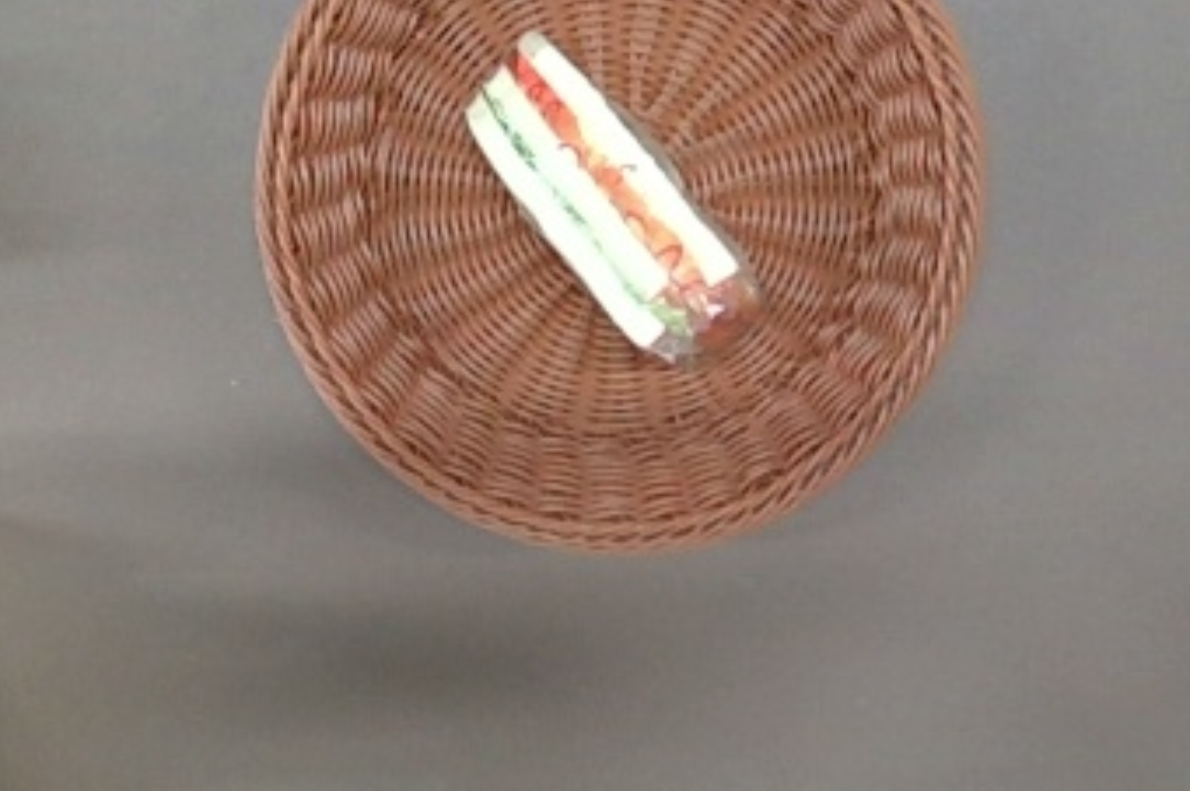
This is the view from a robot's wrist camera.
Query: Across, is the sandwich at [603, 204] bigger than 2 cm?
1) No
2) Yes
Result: 2) Yes
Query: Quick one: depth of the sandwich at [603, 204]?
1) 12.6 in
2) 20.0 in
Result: 2) 20.0 in
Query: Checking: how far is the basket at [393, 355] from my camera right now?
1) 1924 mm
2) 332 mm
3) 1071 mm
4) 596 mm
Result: 4) 596 mm
